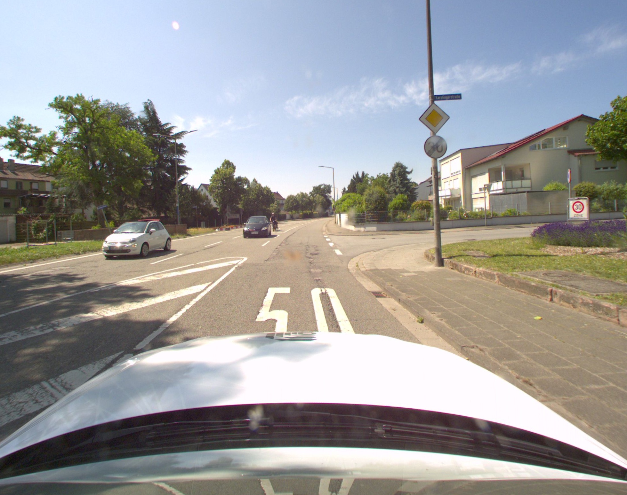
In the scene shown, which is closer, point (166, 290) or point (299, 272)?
point (166, 290)

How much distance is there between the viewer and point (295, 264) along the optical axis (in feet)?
32.6

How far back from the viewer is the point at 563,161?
3364 centimetres

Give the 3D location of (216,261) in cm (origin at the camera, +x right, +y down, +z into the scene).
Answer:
(-340, 47, 1067)

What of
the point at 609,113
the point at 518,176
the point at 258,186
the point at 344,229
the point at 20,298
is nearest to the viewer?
the point at 20,298

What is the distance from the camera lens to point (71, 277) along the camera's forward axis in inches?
317

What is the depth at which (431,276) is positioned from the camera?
24.1ft

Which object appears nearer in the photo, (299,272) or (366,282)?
(366,282)

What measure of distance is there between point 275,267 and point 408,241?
333 inches

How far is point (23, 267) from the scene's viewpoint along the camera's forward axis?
10.0 metres

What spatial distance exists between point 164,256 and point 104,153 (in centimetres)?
2062

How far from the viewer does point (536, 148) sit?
3376 cm

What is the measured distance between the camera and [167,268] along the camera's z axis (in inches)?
369

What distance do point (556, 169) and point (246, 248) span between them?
34948 millimetres

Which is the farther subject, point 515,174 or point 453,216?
point 515,174

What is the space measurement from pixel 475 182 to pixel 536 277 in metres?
40.7

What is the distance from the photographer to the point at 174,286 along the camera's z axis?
6774mm

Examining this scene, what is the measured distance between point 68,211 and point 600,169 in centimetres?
6187

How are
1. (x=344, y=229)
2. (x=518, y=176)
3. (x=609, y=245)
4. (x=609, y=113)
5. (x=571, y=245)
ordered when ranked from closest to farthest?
(x=609, y=245) → (x=571, y=245) → (x=609, y=113) → (x=344, y=229) → (x=518, y=176)

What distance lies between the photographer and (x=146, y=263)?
34.2 ft

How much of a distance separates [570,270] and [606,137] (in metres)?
8.29

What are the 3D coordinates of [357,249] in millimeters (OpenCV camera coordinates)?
(1802, 37, 13524)

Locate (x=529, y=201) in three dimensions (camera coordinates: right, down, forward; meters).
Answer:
(16.80, -3.69, 25.70)
